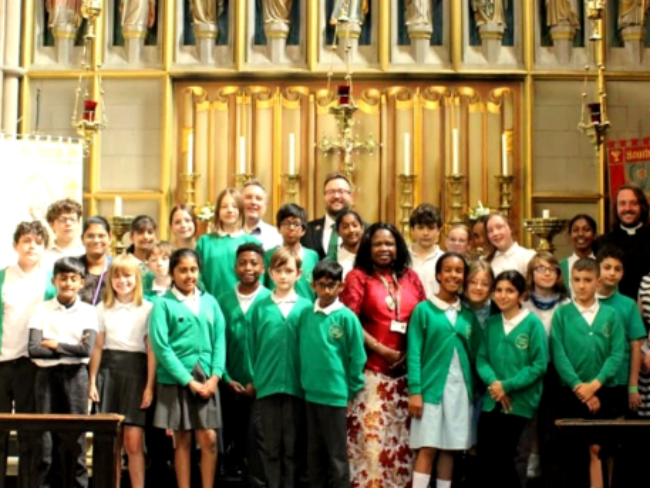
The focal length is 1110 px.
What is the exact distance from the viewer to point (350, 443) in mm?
5077

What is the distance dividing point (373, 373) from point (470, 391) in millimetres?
445

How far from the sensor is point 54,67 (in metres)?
8.89

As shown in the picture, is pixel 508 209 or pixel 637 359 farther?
pixel 508 209

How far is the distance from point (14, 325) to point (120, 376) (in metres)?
0.55

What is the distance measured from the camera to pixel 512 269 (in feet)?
17.5

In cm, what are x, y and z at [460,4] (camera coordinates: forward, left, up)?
(878, -107, 189)

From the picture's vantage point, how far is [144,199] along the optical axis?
8.72 m

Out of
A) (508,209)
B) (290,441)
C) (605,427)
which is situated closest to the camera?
(605,427)

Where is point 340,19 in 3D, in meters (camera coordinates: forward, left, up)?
(8.44, -0.12, 1.71)

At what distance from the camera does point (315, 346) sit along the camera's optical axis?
492 cm

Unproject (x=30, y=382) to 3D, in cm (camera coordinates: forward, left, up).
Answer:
(514, 135, -63)

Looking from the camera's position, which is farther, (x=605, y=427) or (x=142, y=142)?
(x=142, y=142)

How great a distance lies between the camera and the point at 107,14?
9.02 metres

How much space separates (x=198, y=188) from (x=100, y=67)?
1241mm

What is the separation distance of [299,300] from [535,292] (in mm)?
1146

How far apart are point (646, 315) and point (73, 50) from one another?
18.0ft

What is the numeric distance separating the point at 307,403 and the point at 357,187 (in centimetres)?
401

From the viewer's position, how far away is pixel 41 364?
501 cm

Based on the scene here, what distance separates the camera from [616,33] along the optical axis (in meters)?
8.88

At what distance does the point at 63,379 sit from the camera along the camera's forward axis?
4992mm

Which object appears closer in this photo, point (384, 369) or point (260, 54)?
point (384, 369)

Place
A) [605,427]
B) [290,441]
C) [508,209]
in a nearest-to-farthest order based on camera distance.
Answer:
[605,427], [290,441], [508,209]
